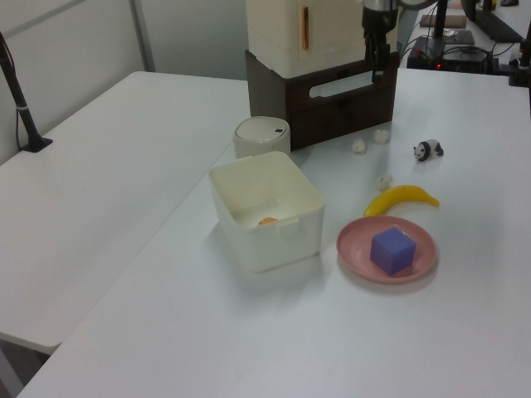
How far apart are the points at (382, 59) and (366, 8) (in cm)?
11.1
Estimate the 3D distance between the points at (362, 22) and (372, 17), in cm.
3.6
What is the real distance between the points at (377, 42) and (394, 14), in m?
0.07
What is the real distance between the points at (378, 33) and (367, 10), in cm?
5.4
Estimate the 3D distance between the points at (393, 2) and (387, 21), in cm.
4.4
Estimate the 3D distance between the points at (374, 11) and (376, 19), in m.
0.02
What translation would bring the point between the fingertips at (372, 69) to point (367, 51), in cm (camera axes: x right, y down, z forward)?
-0.9, -4.6, 1.4
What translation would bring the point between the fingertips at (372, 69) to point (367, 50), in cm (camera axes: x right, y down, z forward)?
-1.0, -4.8, 1.0
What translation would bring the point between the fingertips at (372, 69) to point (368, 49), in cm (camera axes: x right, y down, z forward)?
-0.8, -5.0, 0.9
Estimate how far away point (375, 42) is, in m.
1.11
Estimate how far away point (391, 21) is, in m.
1.08
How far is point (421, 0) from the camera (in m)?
0.91
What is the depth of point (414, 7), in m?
0.93
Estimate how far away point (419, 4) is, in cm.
91.7
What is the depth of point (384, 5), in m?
1.04
